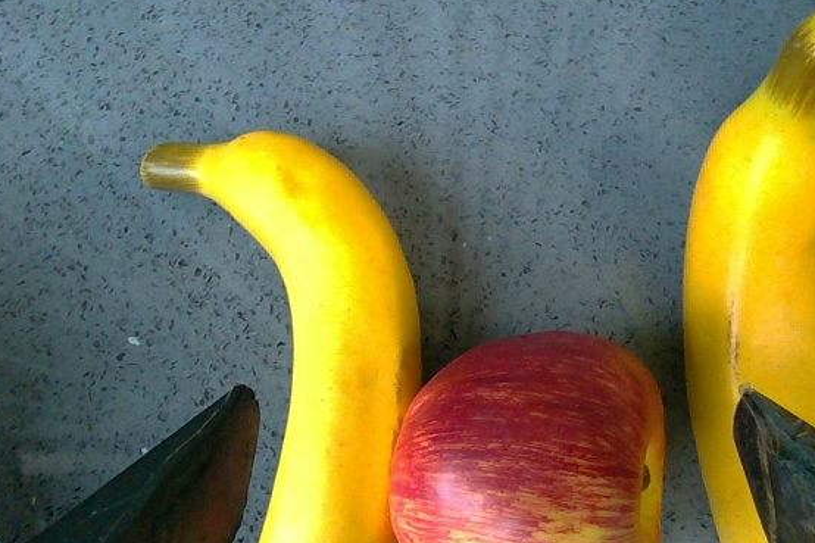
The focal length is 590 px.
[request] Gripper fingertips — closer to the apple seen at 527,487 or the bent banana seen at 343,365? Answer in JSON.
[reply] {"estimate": "apple"}
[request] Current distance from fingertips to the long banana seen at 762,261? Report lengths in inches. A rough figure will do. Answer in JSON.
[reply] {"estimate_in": 4}
